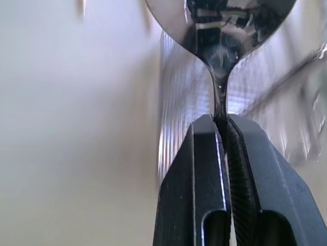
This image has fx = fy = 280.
Please report how much more distance separates the camera from point 275,3 than from point 191,149. Use a full sentence.

From the camera, point 275,3 is more distant than point 191,149 by 2.1 cm.

Check: point 223,61 nearer than 7 cm to camera?

no

Camera-to-point 270,156 range? Use a full sentence.

The distance from the camera to point 270,156 comes out to 6.8 cm.

depth of point 205,157
Use a full sentence.

In this image, the depth of point 205,157 is roughly 7.1 cm.

